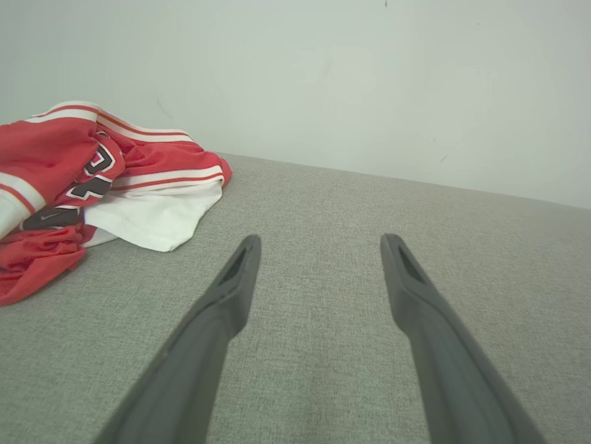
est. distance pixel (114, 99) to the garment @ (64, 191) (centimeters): 47.2
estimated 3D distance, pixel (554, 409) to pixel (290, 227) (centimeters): 25.0
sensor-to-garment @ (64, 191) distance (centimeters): 25.4
